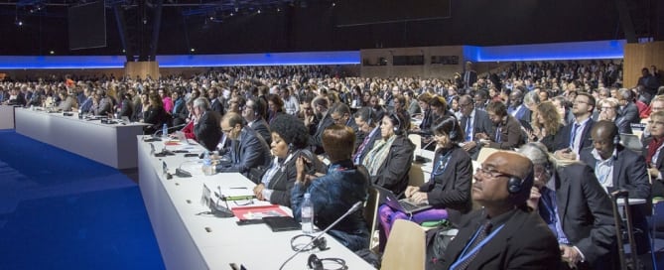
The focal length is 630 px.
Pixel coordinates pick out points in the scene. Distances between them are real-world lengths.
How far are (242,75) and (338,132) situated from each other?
24.7 m

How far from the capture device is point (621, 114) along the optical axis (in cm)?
772

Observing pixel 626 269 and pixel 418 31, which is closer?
pixel 626 269

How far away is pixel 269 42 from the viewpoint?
30.8m

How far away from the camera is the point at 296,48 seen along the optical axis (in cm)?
3019

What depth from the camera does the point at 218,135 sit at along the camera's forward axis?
7.99m

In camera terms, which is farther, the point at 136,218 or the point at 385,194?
the point at 136,218

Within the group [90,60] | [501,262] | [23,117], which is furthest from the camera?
[90,60]

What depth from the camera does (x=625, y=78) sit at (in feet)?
51.5

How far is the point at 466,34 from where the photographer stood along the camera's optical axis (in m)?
25.0

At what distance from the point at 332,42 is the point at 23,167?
65.6 ft

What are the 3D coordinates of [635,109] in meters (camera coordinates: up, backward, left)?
(0.32, -7.82, -3.79)

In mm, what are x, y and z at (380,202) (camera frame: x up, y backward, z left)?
(-466, -4293, -333)

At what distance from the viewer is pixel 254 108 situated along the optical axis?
6.23m

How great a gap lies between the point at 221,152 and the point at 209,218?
317 centimetres

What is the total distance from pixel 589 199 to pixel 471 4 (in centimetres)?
2269

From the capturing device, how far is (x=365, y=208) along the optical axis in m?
3.71

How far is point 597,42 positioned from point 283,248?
20.0 metres

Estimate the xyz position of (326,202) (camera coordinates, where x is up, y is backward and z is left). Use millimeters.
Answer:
(-349, -3270, 31)

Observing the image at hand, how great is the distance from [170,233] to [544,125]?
3481 mm

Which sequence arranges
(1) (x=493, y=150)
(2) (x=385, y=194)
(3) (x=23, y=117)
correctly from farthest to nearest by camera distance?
(3) (x=23, y=117) > (1) (x=493, y=150) > (2) (x=385, y=194)

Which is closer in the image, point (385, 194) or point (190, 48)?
point (385, 194)

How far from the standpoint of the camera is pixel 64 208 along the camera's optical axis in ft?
23.4
